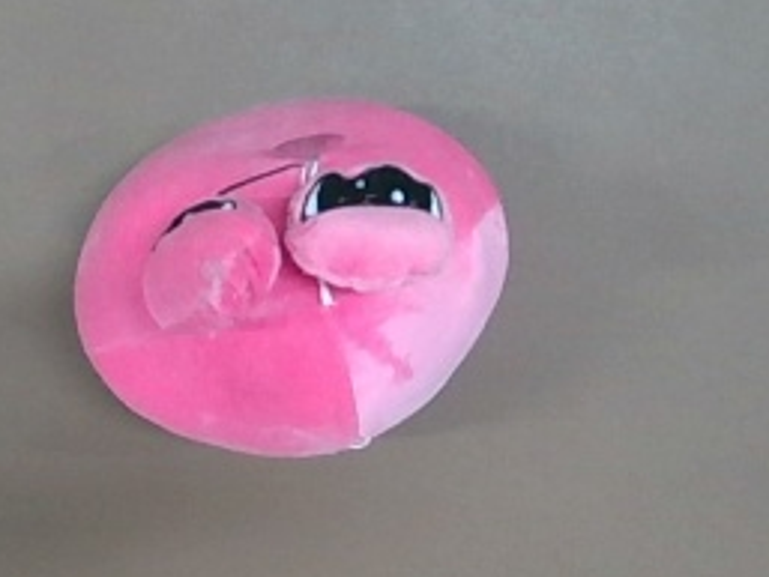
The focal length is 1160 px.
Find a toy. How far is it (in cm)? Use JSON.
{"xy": [291, 279], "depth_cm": 41.5}
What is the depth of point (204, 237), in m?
0.388
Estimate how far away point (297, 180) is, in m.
0.428
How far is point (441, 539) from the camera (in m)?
0.603
